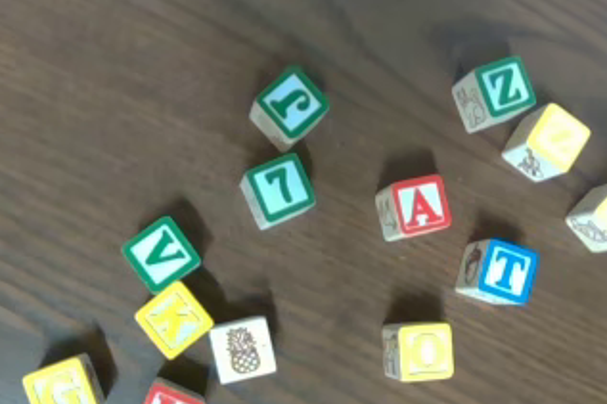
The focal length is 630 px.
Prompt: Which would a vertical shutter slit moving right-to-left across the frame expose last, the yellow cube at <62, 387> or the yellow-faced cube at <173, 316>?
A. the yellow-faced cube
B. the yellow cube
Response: B.

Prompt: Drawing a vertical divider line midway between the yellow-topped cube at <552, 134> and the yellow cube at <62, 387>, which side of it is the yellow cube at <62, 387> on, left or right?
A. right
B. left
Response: B.

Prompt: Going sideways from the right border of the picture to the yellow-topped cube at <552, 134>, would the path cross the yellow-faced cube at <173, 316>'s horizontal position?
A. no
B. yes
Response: A.

